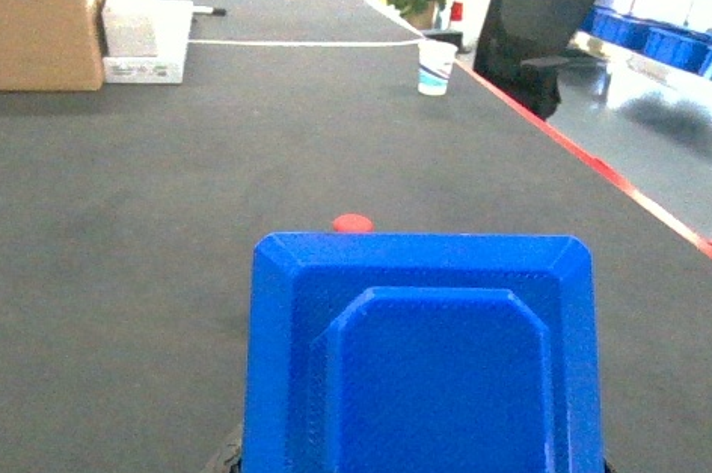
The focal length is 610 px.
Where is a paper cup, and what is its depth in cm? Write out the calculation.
Pixel: (439, 53)
Endpoints: (436, 95), (438, 41)
Size in the image = sqrt((438 - 436)**2 + (95 - 41)**2) = 54 px
True size ~ 10.1 cm
Distance = focal length * true size / size in the image = 610 * 10.1 / 54 = 114.1 cm
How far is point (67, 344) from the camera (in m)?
0.55
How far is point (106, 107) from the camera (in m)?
1.03
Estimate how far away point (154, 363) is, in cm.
53.3
